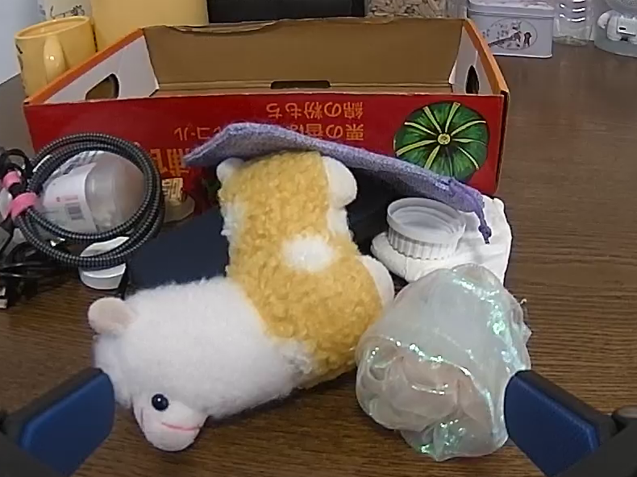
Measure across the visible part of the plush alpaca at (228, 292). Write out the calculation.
Actual size ≈ 11.3 cm
Edge pixels: (94, 357), (349, 235)
Apparent size = √((349 − 94)² + (357 − 235)²) = 283 px
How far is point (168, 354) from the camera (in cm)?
21.3
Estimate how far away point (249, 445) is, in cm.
22.4
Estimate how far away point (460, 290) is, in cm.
20.5
